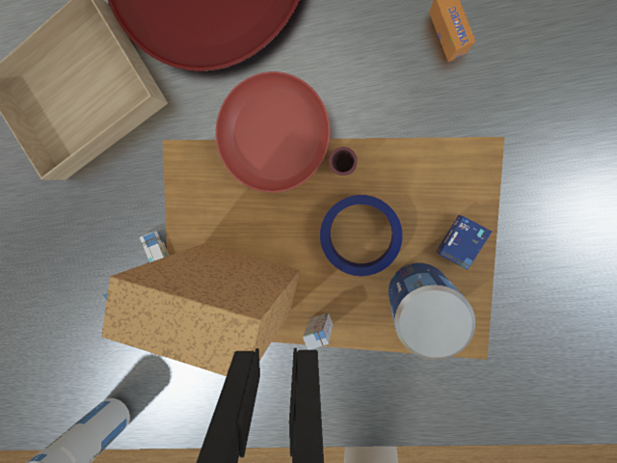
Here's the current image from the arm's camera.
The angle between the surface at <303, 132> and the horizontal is 0 deg.
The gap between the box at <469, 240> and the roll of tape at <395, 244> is 2 inches.
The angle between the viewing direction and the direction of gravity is 11 deg.
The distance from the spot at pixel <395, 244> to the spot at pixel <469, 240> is 3 inches.
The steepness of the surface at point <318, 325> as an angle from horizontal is 90 deg.
